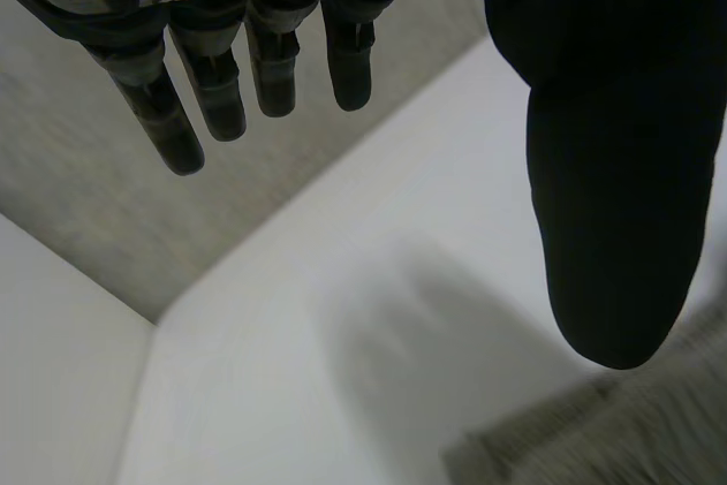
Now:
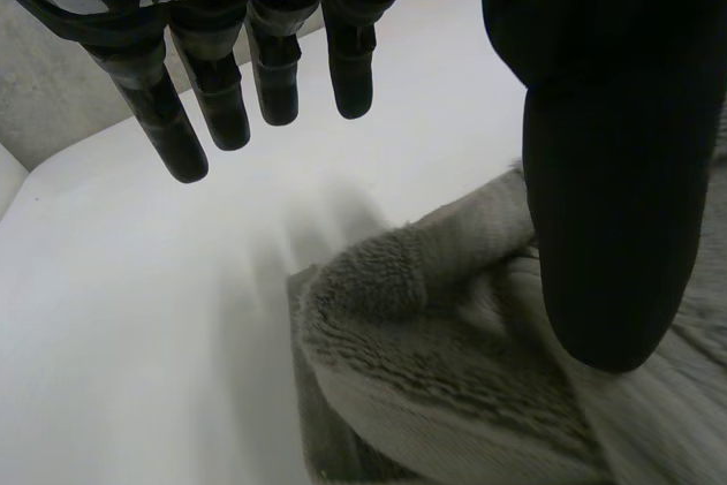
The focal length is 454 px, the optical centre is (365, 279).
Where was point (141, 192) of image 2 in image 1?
[257, 341]
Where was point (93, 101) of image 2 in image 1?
[196, 249]
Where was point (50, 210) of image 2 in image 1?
[179, 368]
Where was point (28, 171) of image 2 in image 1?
[153, 324]
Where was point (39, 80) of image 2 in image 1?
[151, 244]
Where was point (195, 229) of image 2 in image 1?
[320, 383]
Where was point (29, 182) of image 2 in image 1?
[157, 337]
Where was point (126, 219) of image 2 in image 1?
[249, 374]
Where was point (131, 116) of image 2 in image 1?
[230, 253]
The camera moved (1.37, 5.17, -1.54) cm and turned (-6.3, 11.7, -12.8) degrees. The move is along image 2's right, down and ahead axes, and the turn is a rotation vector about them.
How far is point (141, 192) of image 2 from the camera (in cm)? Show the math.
In image 1: (257, 341)
Lens distortion: small
Without the rotation = (257, 341) rotated by (6.3, -11.7, 12.8) degrees = (148, 256)
Disparity in y = 256 - 192 = 64 px
Pixels from centre = 256 - 279 = -23 px
Depth = (focal length × move down - pixels from centre × move ahead) / disparity = (454 × 5.17 - (-23) × (-1.54)) / 64 = (2347.18 - 35.42) / 64 = 2311.76 / 64 = 36.1 cm
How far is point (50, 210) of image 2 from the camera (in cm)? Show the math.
In image 1: (179, 368)
Lens distortion: small
Without the rotation = (179, 368) rotated by (6.3, -11.7, 12.8) degrees = (51, 266)
Disparity in y = 266 - 210 = 56 px
Pixels from centre = 266 - 279 = -13 px
Depth = (focal length × move down - pixels from centre × move ahead) / disparity = (454 × 5.17 - (-13) × (-1.54)) / 56 = (2347.18 - 20.02) / 56 = 2327.16 / 56 = 41.6 cm
